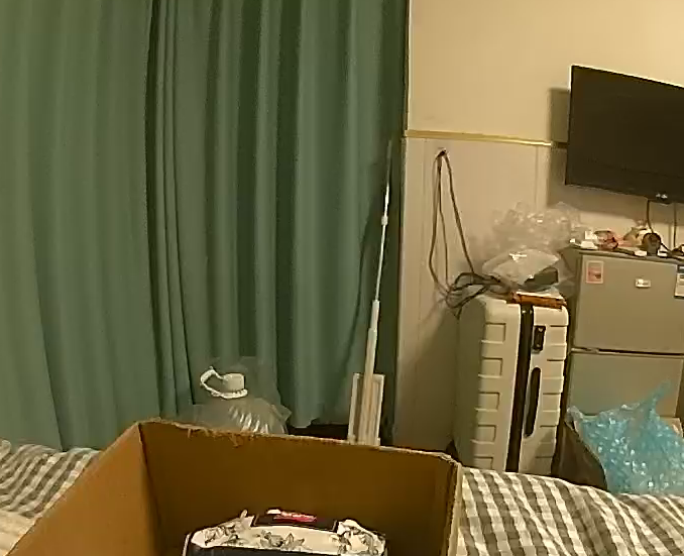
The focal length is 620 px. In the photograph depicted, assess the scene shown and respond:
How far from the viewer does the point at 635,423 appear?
1482 millimetres

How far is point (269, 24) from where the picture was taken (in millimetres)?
2168

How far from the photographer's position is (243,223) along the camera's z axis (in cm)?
226.5

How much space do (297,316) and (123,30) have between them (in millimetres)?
1207

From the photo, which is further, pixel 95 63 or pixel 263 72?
pixel 263 72

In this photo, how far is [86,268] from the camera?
1.748 metres

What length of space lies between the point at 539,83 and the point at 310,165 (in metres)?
0.864

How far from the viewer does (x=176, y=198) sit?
2.217 m

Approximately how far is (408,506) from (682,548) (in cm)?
25.7

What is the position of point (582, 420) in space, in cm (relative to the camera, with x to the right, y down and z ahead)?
(65.2, 36.6, 156.2)

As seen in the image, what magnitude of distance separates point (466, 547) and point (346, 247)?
184.4 cm

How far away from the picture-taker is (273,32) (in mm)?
2179

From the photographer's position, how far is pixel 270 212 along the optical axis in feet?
7.381

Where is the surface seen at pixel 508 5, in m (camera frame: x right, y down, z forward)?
(0.574, -1.016, 2.056)

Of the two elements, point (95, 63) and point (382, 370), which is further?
point (382, 370)

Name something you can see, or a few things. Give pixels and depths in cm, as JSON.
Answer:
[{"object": "small fridge", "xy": [632, 339], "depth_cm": 175.7}, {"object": "white suitcase", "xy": [510, 379], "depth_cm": 177.3}]

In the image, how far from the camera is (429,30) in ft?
6.912

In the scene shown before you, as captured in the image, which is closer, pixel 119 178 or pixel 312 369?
pixel 119 178
